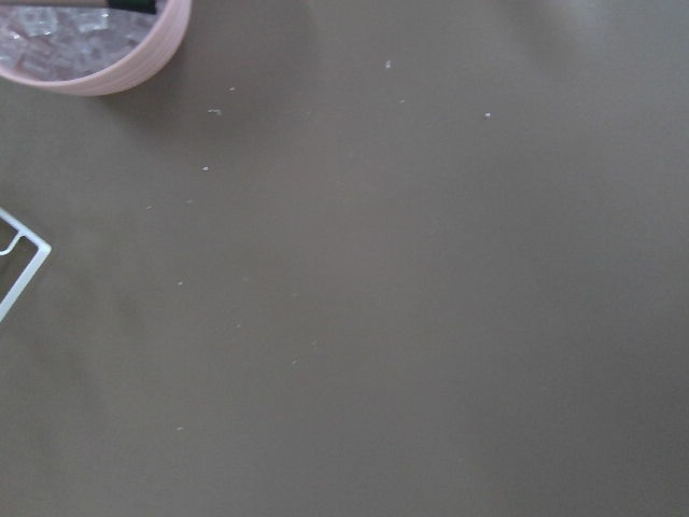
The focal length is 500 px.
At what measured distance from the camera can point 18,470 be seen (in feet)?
1.49

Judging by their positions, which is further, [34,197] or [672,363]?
[34,197]

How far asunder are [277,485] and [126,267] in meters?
0.24

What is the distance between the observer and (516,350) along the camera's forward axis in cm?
43.3

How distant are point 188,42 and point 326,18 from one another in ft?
0.43

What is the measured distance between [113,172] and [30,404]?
226mm

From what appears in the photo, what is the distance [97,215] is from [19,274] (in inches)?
3.60

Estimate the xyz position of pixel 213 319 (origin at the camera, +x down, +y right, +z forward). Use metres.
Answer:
(0.052, -0.118, 0.452)

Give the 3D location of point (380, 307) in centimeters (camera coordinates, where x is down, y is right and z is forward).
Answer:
(4.1, 3.1, 44.3)

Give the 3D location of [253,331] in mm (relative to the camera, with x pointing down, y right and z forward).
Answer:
(62, -82, 449)

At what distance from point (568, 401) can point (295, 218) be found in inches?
11.23

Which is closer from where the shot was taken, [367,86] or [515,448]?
[515,448]

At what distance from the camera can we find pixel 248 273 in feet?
1.48

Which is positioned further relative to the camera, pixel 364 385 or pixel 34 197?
pixel 34 197

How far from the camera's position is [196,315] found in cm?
45.3

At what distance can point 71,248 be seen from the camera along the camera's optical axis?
0.46m

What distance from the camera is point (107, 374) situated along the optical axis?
1.493 ft

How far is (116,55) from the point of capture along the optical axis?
17.59 inches

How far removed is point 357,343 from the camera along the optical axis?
1.450 feet

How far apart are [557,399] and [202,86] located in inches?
16.62

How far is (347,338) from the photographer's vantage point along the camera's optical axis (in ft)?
1.45
